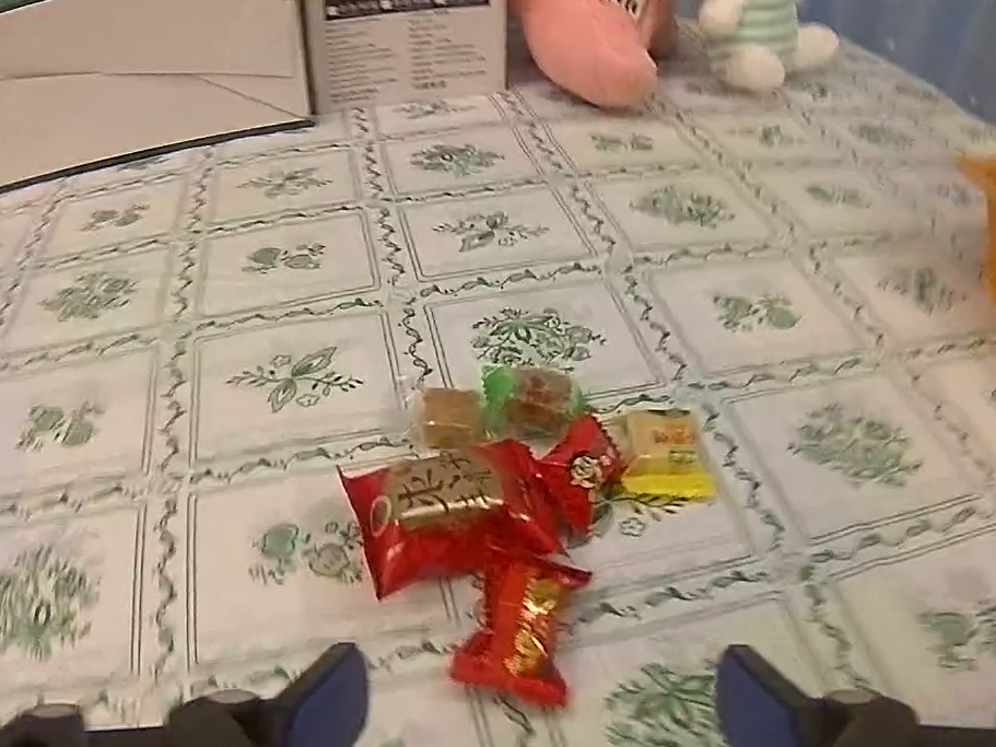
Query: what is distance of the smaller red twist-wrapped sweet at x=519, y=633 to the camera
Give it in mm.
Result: 224 mm
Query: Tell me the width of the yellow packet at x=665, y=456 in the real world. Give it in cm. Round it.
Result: 3 cm
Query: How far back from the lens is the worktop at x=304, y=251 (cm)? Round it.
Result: 38 cm
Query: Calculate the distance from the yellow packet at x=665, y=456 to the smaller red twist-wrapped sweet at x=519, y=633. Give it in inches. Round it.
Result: 3 in
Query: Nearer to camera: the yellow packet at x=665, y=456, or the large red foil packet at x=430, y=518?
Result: The large red foil packet
